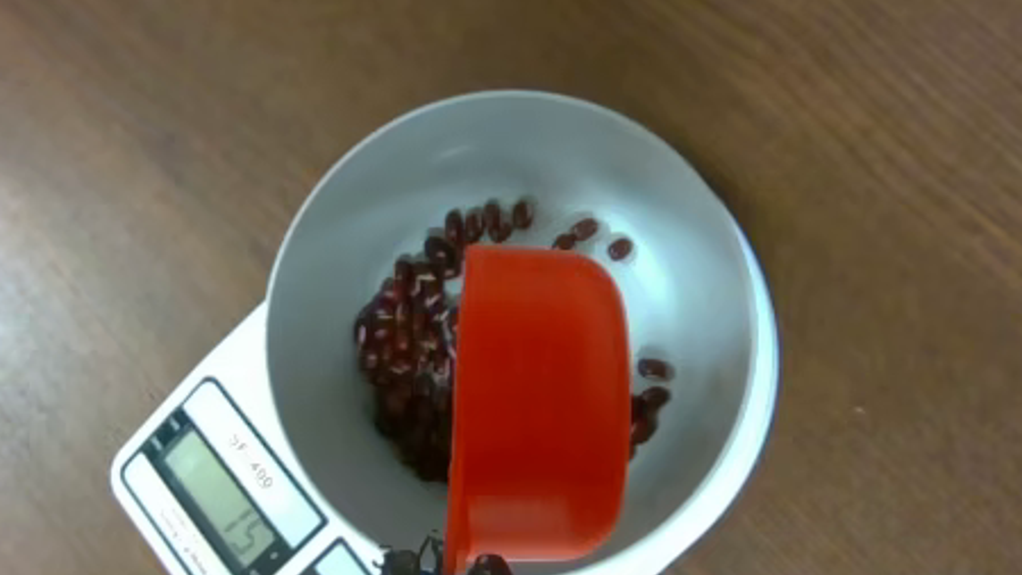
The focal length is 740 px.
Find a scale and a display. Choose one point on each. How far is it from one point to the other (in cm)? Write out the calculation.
Scale: pixel (271, 564), depth ≈ 25.1 cm
Display: pixel (196, 467), depth ≈ 26.0 cm
Gap in the image plane ≈ 4.3 cm
Depth gap = 26.0 - 25.1 = 0.9 cm
Straight-line distance = sqrt(gap in the image plane^2 + depth gap^2) = sqrt(4.3^2 + 0.9^2) = 4.4 cm
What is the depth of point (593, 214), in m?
0.217
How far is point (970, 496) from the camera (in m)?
0.228
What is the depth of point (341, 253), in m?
0.206
